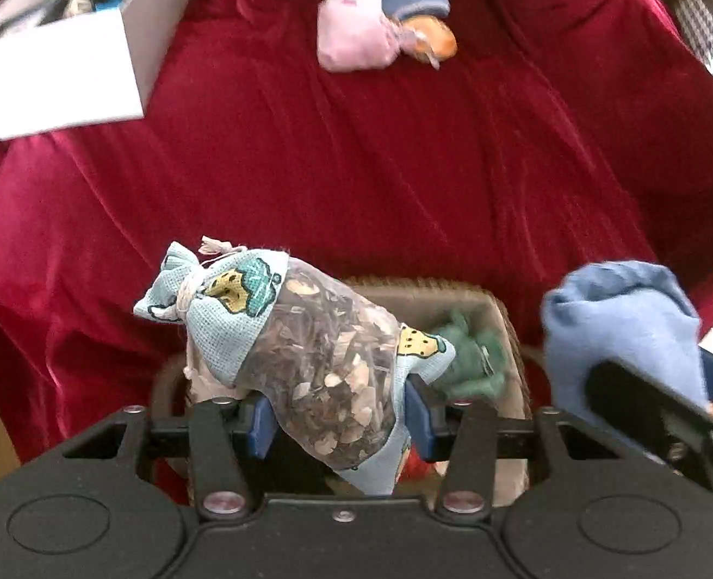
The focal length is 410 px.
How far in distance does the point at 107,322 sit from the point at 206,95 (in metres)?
0.248

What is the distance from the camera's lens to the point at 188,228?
29.4cm

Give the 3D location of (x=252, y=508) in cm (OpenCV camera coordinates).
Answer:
(-1.8, 3.7, 6.1)

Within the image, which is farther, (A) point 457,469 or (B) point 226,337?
(B) point 226,337

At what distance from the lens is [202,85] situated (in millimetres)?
364

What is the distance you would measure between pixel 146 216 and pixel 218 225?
0.063 m

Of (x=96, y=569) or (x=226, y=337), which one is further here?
(x=226, y=337)

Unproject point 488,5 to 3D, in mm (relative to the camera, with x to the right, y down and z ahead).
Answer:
(179, -385, 425)

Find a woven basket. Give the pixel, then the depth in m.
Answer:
[500, 315], 0.306 m

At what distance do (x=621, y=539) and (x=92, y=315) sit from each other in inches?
12.15

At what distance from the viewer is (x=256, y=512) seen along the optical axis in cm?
5.9

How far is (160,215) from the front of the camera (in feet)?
0.963

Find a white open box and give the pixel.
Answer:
[65,59]

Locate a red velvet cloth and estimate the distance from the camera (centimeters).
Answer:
(342, 162), 35.2 centimeters

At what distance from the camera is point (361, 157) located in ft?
1.177

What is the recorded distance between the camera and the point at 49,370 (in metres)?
0.224

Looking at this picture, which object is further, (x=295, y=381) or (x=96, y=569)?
(x=295, y=381)

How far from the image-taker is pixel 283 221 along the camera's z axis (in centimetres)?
31.4

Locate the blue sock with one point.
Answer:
[620,325]

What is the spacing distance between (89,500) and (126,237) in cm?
27.5

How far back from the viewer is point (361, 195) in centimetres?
34.0
